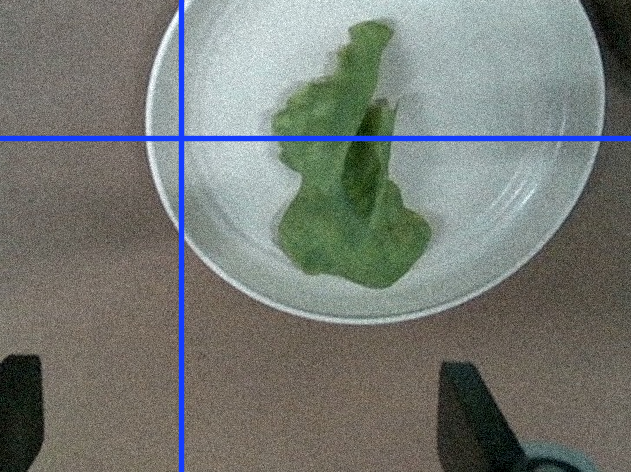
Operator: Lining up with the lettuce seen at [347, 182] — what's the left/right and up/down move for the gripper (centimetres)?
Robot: right: 3.7 cm, up: 3.2 cm
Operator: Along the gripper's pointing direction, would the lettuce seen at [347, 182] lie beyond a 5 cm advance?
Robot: yep
